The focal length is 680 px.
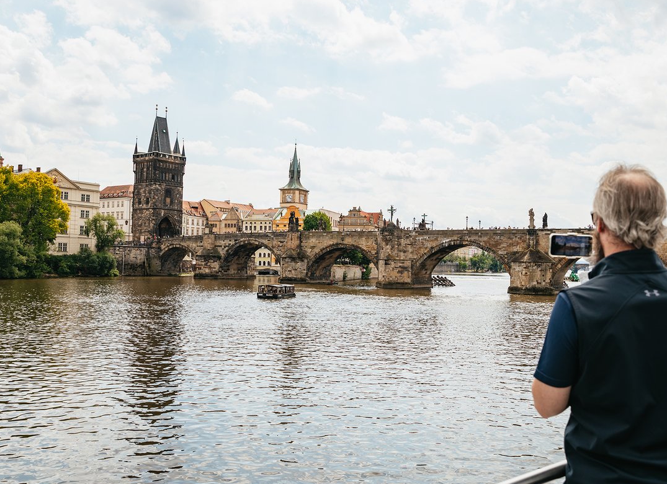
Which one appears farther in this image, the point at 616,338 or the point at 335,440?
the point at 335,440

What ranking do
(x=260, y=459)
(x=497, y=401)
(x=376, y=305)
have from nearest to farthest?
(x=260, y=459), (x=497, y=401), (x=376, y=305)

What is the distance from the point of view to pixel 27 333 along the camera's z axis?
22.3 metres

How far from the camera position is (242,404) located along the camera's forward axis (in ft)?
43.0

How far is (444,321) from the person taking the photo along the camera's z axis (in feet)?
105

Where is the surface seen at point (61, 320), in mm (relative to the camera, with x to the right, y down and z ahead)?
(-10887, 3154, 26806)

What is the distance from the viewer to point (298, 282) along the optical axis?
71.3m

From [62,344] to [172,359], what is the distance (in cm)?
439

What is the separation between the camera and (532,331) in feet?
92.5

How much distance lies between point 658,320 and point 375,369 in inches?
618

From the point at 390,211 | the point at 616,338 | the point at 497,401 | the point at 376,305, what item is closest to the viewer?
the point at 616,338

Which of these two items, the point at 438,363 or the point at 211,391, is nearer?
the point at 211,391

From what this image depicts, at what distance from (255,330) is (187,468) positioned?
54.4 ft

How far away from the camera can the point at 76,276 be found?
70.2 metres

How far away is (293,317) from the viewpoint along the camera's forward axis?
1251 inches

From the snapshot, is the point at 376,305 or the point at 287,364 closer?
the point at 287,364

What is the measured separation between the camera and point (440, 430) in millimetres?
11654

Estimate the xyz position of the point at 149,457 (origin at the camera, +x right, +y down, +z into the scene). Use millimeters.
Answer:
(-2704, 3160, 9824)

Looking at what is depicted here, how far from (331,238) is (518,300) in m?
25.5

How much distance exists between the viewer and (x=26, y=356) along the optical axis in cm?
1769

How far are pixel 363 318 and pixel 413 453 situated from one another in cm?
2134

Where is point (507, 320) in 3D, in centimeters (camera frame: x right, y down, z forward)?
(845, 383, 3286)

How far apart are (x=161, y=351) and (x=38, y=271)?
49.4 meters
